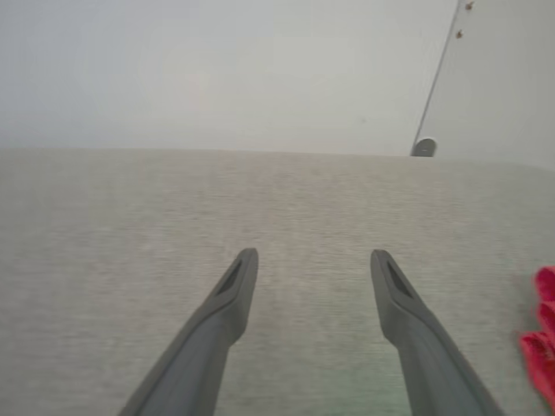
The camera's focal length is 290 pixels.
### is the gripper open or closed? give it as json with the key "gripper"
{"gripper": "open"}

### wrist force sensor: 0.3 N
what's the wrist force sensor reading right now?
the wrist force sensor reads 0.3 N.

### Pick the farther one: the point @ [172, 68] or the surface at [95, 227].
the point @ [172, 68]

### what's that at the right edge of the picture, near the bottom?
it's something red and crumpled that looks like cloth.

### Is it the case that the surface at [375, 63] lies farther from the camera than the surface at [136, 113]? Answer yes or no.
no

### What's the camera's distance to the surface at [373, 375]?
0.14 metres

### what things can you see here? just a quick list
grey surface, white panels, two gripper fingers, crumpled red item

